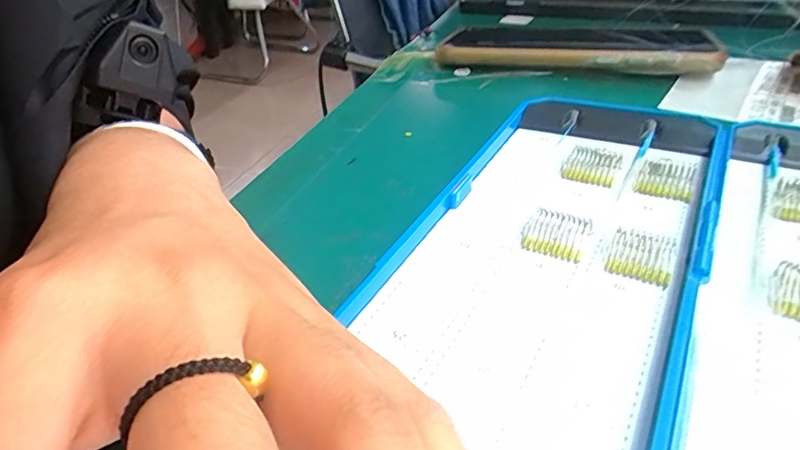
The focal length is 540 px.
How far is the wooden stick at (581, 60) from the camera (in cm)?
33.2
